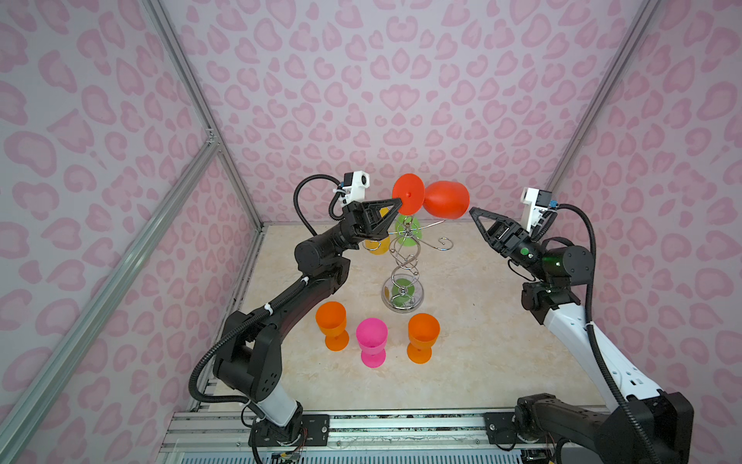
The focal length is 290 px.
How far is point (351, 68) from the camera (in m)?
0.828
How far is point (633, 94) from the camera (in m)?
0.778
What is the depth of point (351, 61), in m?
0.814
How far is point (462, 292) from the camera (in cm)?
101.4
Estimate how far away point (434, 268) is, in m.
1.083
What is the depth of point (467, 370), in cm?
84.7
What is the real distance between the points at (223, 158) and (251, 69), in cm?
31.3
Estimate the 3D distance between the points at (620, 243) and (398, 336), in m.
0.704
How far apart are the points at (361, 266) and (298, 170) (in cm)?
42.4
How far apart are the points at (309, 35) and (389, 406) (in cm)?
101.9
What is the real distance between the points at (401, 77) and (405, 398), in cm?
91.2
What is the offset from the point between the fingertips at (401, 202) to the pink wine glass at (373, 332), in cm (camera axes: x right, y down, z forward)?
-6.0, 31.1, 23.2
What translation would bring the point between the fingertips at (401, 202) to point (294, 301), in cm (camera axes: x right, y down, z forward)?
-19.5, 18.1, -2.0
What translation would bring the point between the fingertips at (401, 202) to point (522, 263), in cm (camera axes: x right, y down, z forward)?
24.8, 11.6, 4.2
